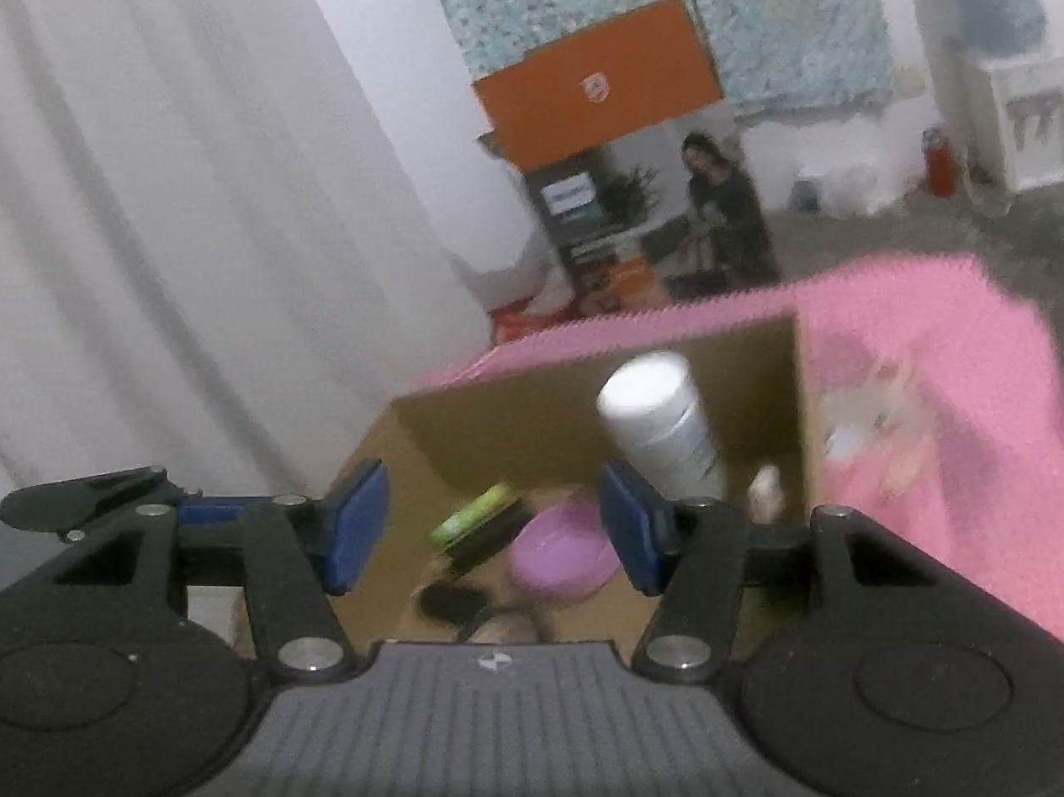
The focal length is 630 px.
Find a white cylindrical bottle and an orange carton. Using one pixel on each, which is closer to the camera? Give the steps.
White cylindrical bottle: pixel (664, 422), depth ≈ 32.6 cm
Orange carton: pixel (600, 86), depth ≈ 108.3 cm
Compare the depths: 32.6 < 108.3
Closer: white cylindrical bottle
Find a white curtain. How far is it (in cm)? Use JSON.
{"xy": [81, 128], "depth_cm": 101.5}
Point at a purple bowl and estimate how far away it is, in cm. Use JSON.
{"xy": [558, 548], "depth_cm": 39.0}
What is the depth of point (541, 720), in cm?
4.5
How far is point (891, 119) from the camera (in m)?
1.475
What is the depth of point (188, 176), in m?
1.225
